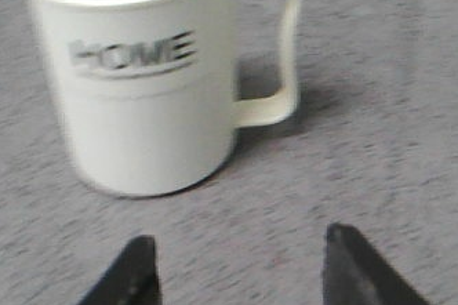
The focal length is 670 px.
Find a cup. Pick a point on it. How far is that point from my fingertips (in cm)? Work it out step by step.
Where the fingertips would meet: at (251, 282), depth ~ 11.7 cm
Cup: at (173, 8), depth ~ 23.3 cm
Ahead = object depth - fingertip depth = 23.3 - 11.7 = 11.6 cm
Right of the fingertips ~ -2.6 cm
Down from the fingertips ~ -6.3 cm
Distance = sqrt(ahead**2 + right**2 + down**2) = sqrt(11.6**2 + (-2.6)**2 + (-6.3)**2) = 13.5 cm
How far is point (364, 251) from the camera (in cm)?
10.4
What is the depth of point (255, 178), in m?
0.291
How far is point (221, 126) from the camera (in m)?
0.286
